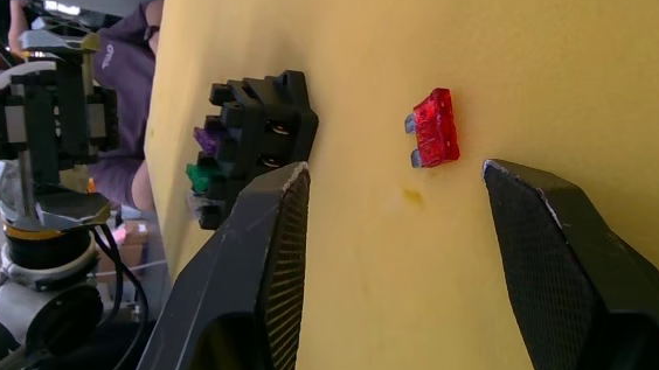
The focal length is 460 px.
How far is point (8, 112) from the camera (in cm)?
22.4
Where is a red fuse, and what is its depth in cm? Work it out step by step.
Pixel: (431, 120)
Opposite edges: (426, 98), (436, 165)
Size in pixels = sqrt((436 - 426)^2 + (165 - 98)^2) = 68 px
Actual size ≈ 1.8 cm
Distance from the camera = focal length * actual size / size in pixels = 460 * 1.8 / 68 = 12.2 cm
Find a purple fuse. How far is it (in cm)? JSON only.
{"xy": [208, 140], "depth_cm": 18.6}
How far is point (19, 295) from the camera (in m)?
0.35
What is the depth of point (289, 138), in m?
0.18
